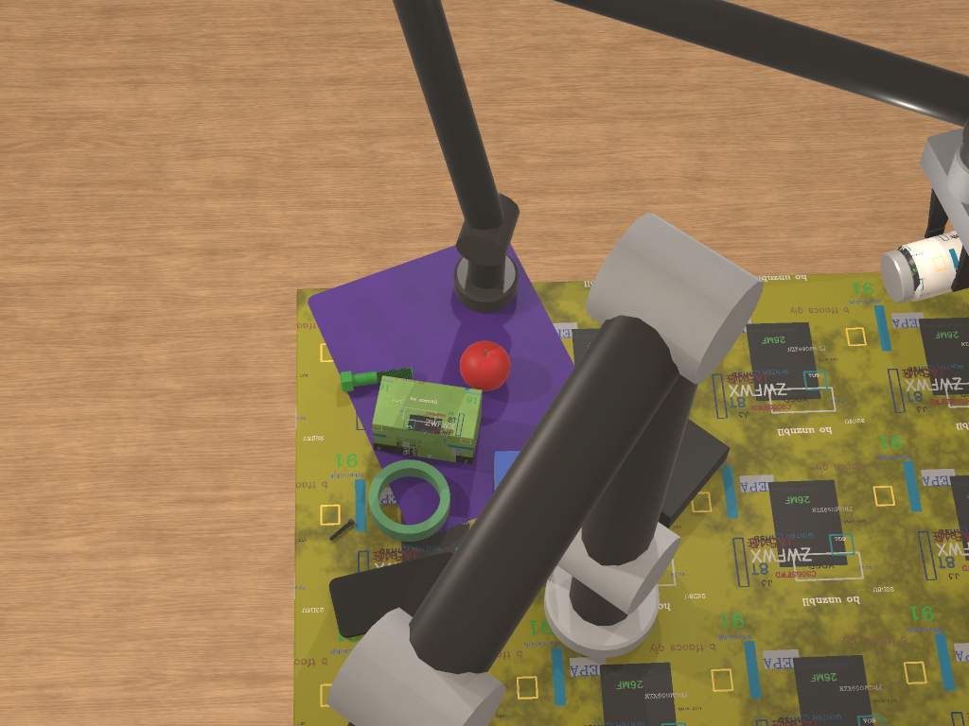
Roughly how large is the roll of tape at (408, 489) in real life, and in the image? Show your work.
Real size: about 10.3 cm
Edges: (408, 459), (408, 541)
Size in pixels = 541 - 459 = 82 px
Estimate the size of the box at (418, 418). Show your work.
Real size: about 12.6 cm
Edges: (374, 412), (477, 427)
Size in pixels = sqrt((477 - 374)^2 + (427 - 412)^2) = 104 px
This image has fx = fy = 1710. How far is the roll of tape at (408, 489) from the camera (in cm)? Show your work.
Distance = focal length * real size / size in pixels = 1710 * 10.3 / 82 = 214.8 cm
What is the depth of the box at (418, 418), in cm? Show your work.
Distance = focal length * real size / size in pixels = 1710 * 12.6 / 104 = 207.2 cm
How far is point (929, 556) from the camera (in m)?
2.068
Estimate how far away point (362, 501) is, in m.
2.088
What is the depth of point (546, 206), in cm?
337.2
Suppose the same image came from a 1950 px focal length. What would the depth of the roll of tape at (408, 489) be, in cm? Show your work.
Distance = focal length * real size / size in pixels = 1950 * 10.3 / 82 = 244.9 cm
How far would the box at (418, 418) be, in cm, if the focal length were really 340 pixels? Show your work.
Distance = focal length * real size / size in pixels = 340 * 12.6 / 104 = 41.2 cm
